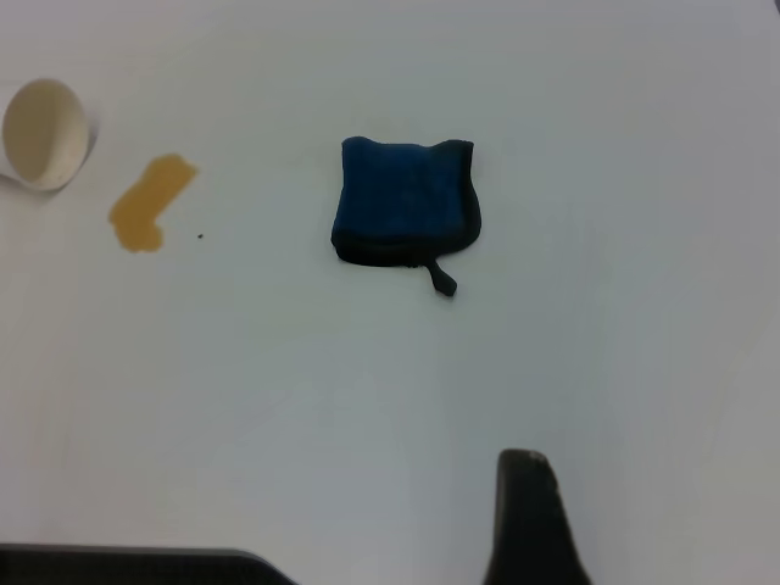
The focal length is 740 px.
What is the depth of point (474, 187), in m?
0.611
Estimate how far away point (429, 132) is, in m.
0.649
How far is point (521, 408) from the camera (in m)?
0.502
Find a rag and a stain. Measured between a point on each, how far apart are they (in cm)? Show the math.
Rag: at (404, 201), depth: about 59.2 cm
Stain: at (150, 204), depth: about 61.6 cm
Offset in the image plane: about 20.9 cm
Depth offset = 61.6 - 59.2 = 2.4 cm
Total distance = sqrt(offset in the image plane^2 + depth offset^2) = sqrt(20.9^2 + 2.4^2) = 21.0 cm
